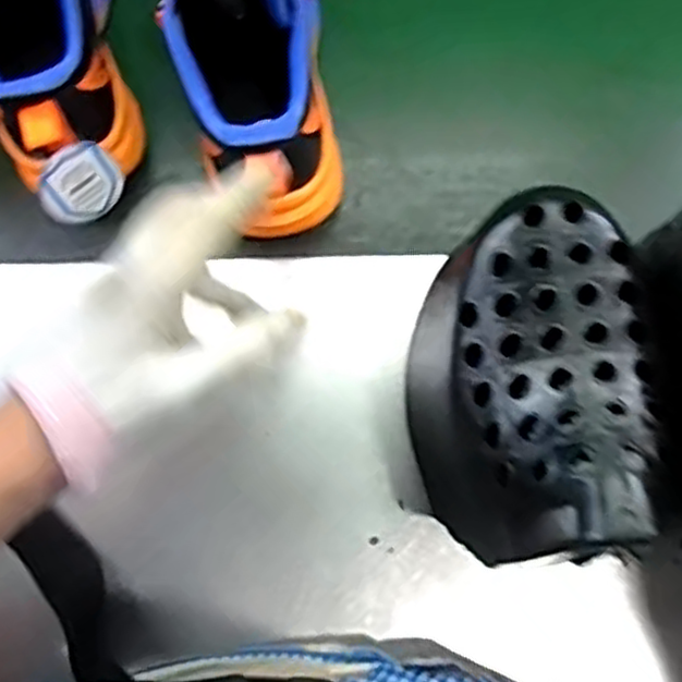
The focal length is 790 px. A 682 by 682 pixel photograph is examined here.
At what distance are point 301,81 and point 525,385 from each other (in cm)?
21.0

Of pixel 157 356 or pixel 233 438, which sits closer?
pixel 157 356

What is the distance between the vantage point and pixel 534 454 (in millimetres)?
298

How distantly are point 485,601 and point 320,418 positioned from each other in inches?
5.19

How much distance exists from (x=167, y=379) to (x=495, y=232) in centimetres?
14.5

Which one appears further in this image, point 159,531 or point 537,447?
point 159,531

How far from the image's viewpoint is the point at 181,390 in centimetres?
30.5

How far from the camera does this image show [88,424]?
0.296m

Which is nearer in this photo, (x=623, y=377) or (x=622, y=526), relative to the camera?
(x=622, y=526)

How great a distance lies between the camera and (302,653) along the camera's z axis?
40.2 cm

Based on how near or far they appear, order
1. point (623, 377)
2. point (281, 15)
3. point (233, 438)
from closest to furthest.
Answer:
point (623, 377), point (281, 15), point (233, 438)

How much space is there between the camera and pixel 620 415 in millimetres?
285

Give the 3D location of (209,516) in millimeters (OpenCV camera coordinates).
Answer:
(-72, 96, 441)

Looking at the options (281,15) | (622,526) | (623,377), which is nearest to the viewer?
(622,526)

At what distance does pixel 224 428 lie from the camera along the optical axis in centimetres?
45.8

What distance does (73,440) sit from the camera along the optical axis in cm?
29.5

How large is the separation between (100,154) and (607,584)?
36.9 centimetres

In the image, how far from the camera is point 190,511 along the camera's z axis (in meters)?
0.442

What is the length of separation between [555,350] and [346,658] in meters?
0.196

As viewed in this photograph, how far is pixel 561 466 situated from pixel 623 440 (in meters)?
0.023

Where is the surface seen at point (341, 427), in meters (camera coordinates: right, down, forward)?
(0.000, 0.049, 0.458)

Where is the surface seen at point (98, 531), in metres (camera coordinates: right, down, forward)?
(-0.130, 0.101, 0.433)

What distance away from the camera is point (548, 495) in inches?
11.34
